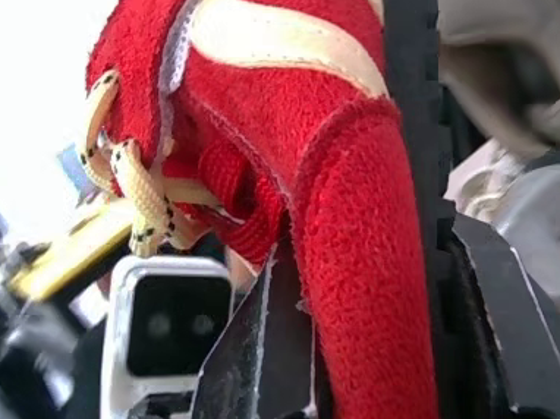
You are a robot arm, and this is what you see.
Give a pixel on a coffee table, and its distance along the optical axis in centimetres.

coffee table not found

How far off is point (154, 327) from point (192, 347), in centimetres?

1.8

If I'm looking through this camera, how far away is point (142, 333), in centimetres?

23.8

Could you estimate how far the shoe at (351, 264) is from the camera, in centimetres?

5.9

